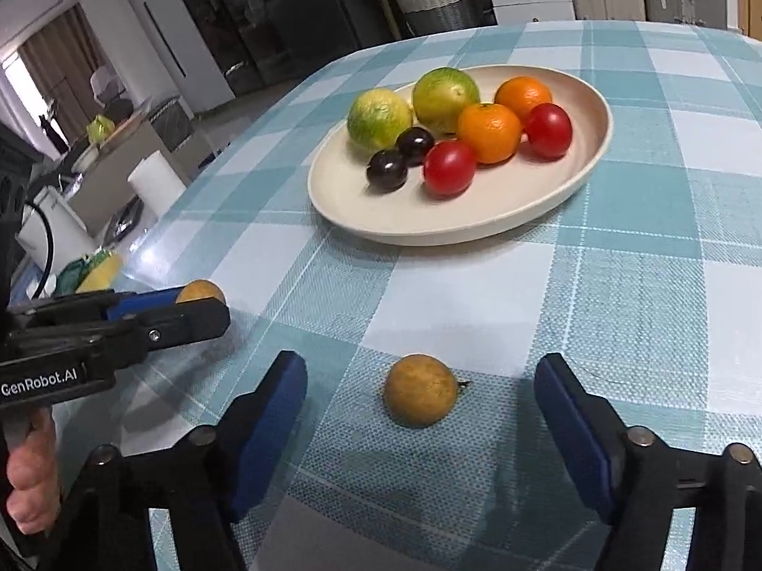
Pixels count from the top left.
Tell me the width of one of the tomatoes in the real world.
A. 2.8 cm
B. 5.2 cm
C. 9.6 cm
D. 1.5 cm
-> A
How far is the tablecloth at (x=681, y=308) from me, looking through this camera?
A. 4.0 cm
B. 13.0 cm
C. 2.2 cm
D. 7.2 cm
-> B
